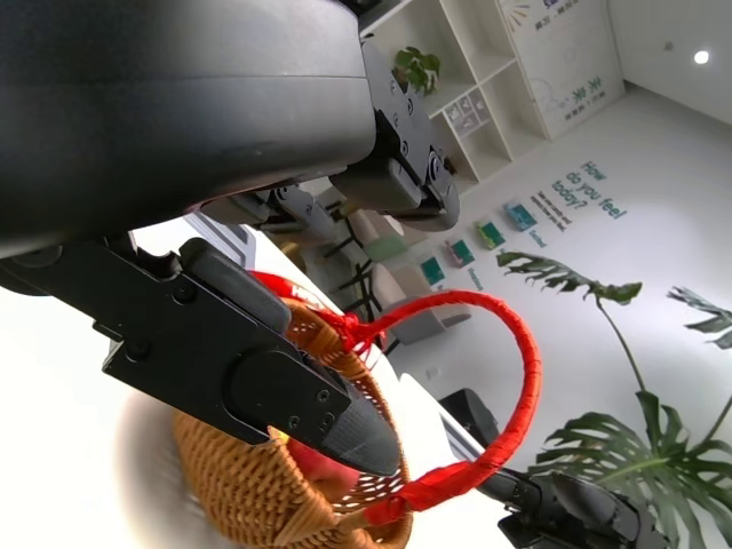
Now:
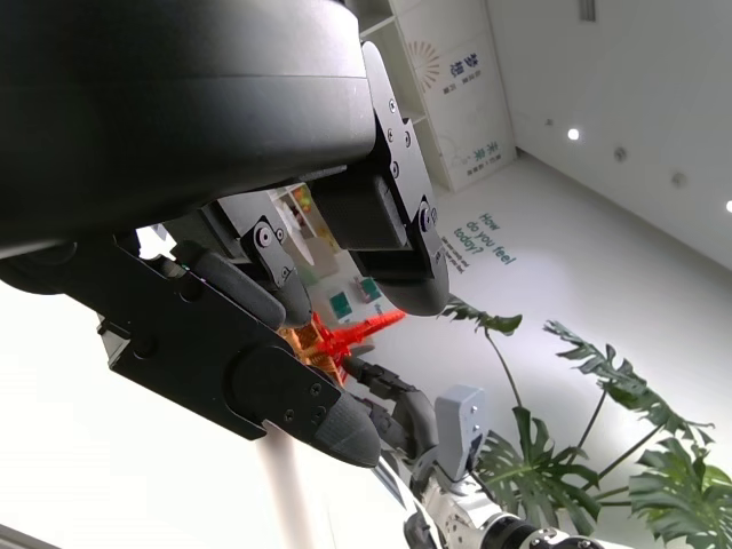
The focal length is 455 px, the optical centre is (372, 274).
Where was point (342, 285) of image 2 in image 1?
[433, 250]
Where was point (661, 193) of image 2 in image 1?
out of view
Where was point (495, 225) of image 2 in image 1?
[601, 175]
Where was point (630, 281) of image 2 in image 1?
out of view
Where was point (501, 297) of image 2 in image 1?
[610, 257]
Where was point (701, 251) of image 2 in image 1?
out of view
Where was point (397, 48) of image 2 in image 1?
out of view
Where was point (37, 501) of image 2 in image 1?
out of view
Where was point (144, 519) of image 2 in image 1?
out of view
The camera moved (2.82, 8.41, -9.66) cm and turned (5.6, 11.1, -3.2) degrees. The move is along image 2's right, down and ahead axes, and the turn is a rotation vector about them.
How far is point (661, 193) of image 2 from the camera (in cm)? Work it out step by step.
Same point in image 1: out of view, so can't triangulate
Depth ≈ 282.2 cm
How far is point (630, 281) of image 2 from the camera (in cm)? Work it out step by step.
Same point in image 1: out of view, so can't triangulate
Depth ≈ 288.8 cm
